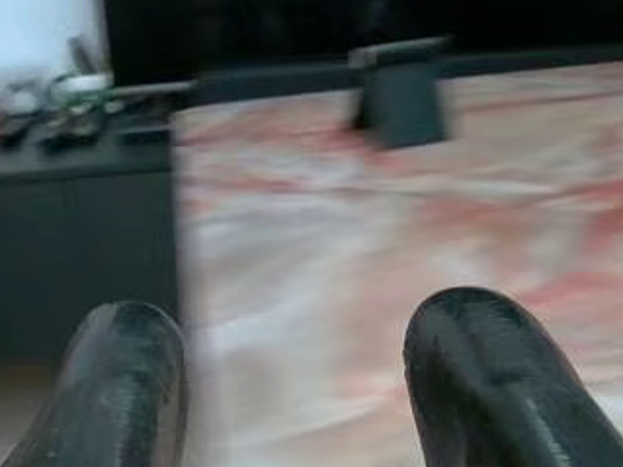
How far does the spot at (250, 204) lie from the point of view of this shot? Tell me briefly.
Roughly 555 millimetres from the viewpoint.
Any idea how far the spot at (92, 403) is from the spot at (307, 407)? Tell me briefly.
roughly 254 millimetres
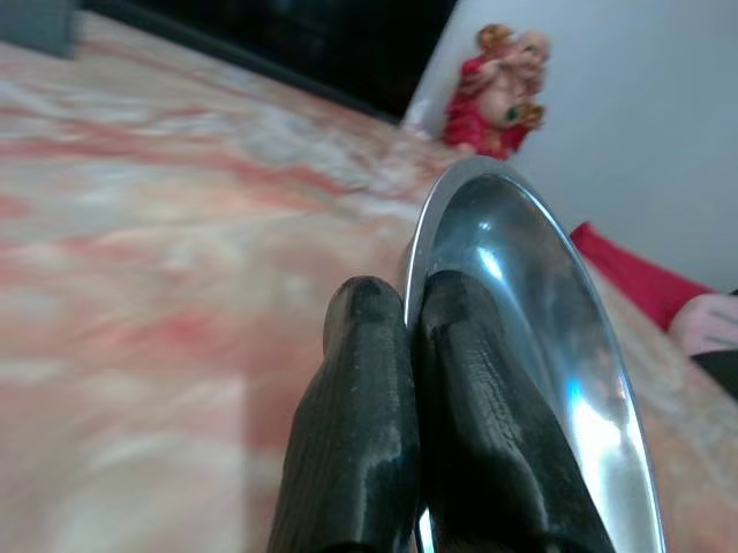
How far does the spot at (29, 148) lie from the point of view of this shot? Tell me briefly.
Roughly 309 millimetres from the viewpoint.
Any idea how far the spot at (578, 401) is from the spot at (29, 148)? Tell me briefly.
roughly 366 millimetres
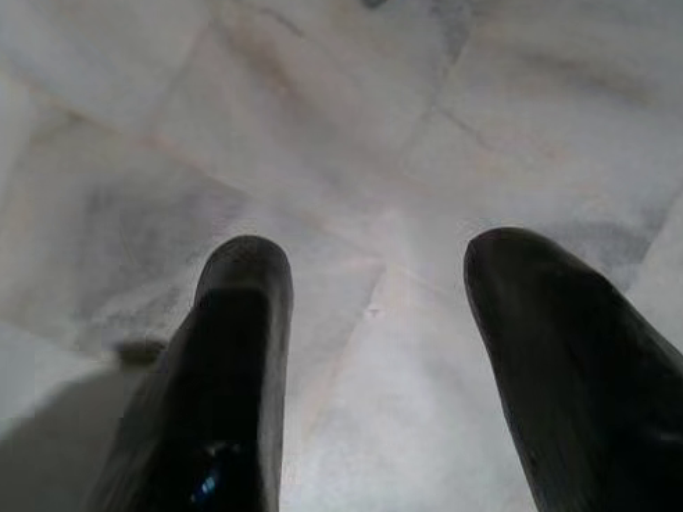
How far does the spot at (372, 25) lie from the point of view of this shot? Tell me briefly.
Roughly 656 millimetres from the viewpoint.
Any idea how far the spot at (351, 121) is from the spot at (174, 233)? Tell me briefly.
roughly 244 millimetres
